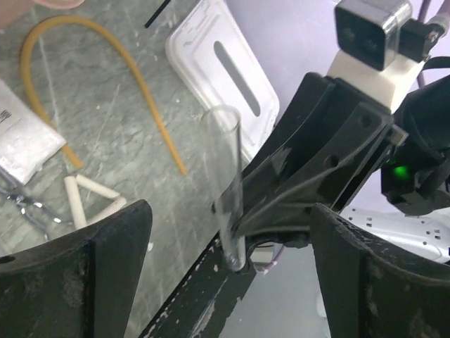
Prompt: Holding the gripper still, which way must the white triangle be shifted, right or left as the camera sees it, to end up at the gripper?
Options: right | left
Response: right

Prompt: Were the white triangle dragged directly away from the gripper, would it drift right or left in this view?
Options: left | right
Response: left

